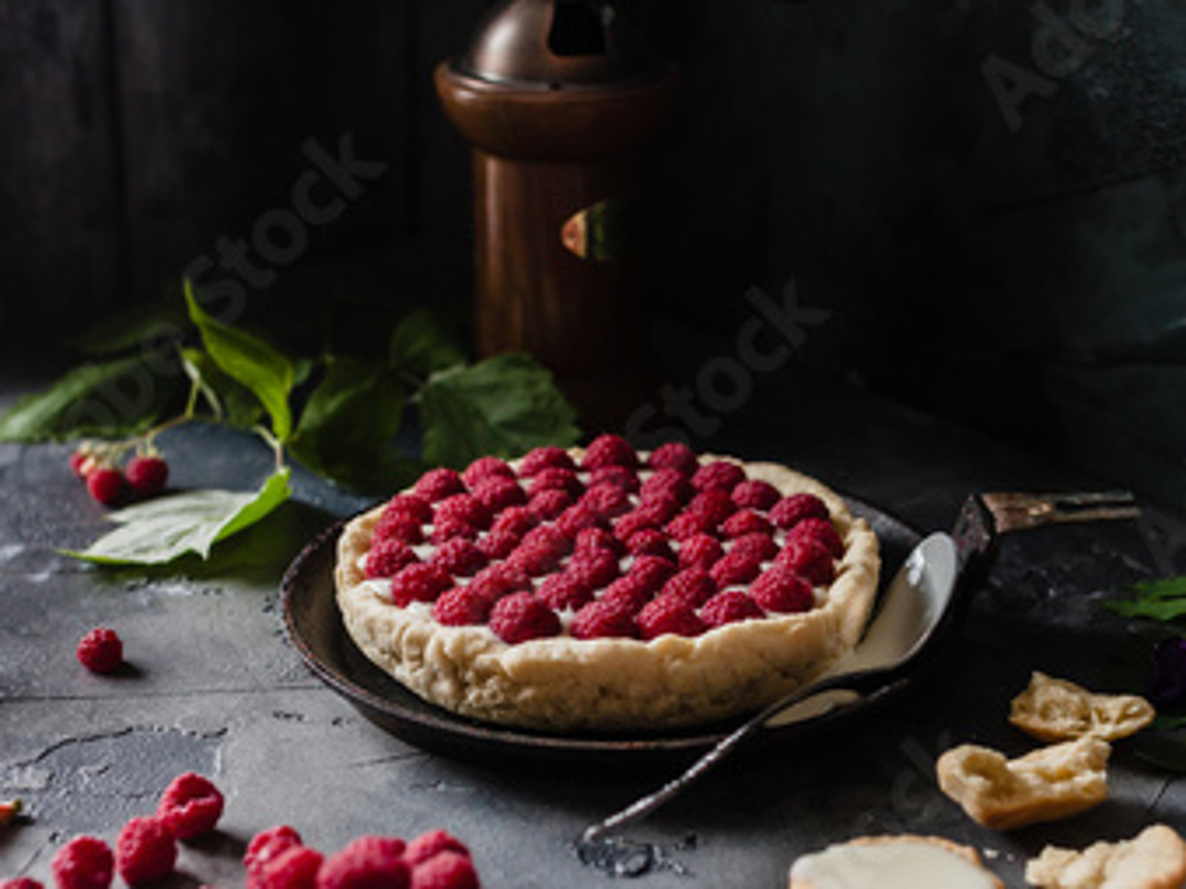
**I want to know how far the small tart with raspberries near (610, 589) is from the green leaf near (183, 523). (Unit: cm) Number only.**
19.9

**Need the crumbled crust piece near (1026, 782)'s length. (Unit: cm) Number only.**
4.9

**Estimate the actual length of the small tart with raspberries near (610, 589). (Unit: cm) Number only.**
17.4

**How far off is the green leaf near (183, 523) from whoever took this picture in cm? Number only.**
103.4

